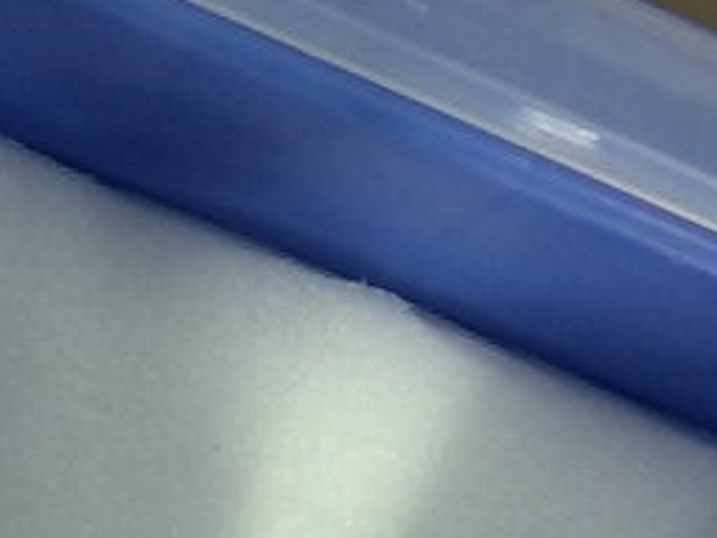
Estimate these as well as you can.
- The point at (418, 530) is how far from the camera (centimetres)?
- 20.5 cm
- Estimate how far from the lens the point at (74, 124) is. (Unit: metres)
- 0.181 m
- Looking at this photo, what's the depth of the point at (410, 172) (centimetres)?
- 16.9 cm
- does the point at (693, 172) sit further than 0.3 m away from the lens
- no
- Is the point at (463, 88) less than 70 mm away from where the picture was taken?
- no
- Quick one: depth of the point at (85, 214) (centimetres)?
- 18.9 cm
